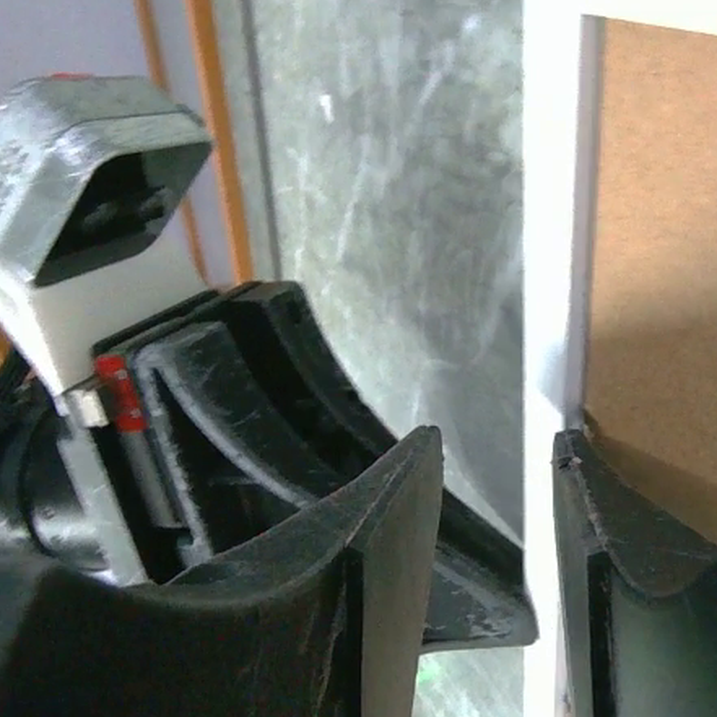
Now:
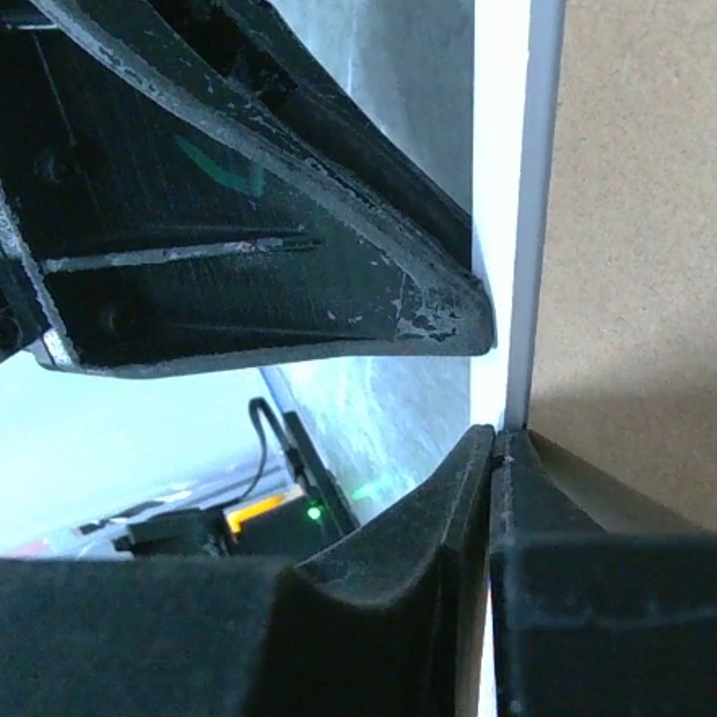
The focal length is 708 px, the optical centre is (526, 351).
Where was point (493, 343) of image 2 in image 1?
[537, 638]
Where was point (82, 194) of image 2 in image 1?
hidden
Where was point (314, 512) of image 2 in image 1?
hidden
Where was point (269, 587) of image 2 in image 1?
on the gripper
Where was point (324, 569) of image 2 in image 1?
on the gripper
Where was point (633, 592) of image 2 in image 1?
on the gripper
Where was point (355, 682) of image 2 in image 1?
on the gripper
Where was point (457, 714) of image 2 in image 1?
on the gripper
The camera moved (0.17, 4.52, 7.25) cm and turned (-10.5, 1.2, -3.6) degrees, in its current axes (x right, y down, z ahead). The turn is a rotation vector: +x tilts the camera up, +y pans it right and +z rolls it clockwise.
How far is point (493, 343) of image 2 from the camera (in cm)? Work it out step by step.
In image 1: (537, 638)
Lens distortion: small
Without the rotation = (537, 638) rotated by (10.5, -1.2, 3.6) degrees = (509, 496)
Disparity in y = 496 − 343 = 153 px
Pixels from centre = 496 − 351 = 145 px
Depth = (focal length × move down − pixels from centre × move ahead) / disparity = (708 × 4.52 − 145 × 7.25) / 153 = (3200.16 − 1051.25) / 153 = 2148.91 / 153 = 14.0 cm
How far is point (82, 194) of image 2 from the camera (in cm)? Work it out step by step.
In image 1: hidden, so can't triangulate
Estimated depth ≈ 12.8 cm
